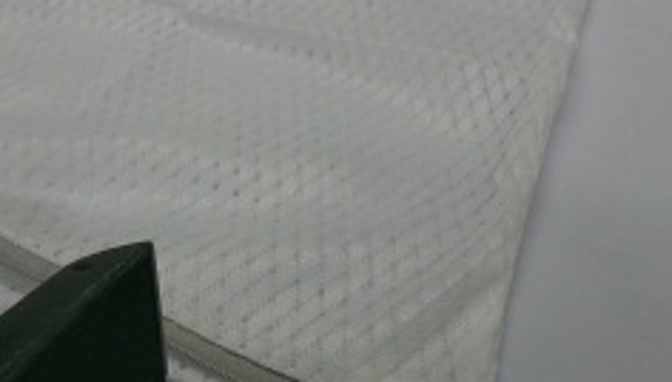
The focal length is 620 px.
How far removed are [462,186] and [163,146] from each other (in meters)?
0.091

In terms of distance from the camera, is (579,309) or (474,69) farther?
(474,69)

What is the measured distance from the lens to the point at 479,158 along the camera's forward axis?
184 millimetres

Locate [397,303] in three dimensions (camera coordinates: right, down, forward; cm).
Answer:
(1.5, 2.8, 15.2)

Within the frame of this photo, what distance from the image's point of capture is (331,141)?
0.629ft

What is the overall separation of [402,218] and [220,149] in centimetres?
6.0

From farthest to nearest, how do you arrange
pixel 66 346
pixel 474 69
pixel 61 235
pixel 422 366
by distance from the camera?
1. pixel 474 69
2. pixel 61 235
3. pixel 422 366
4. pixel 66 346

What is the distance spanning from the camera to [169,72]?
218mm

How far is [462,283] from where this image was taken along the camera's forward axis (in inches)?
6.10

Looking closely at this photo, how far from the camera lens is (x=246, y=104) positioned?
0.671ft

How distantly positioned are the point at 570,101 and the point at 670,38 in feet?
0.182

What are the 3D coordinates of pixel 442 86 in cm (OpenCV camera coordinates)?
(3.6, -3.4, 20.5)

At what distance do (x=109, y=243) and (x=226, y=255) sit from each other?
3.2 centimetres

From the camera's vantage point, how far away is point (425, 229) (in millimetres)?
167

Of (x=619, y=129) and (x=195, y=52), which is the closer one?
(x=619, y=129)

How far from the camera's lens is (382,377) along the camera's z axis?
0.457 ft

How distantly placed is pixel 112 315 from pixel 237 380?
0.223 ft

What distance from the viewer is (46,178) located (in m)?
0.187

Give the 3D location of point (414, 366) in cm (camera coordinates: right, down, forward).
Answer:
(1.8, 4.1, 14.1)

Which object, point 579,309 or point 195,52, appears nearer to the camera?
point 579,309

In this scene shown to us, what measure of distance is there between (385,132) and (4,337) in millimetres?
139

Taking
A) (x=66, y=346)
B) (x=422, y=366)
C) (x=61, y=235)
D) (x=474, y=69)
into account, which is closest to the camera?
(x=66, y=346)

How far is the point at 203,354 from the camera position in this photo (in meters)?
0.146
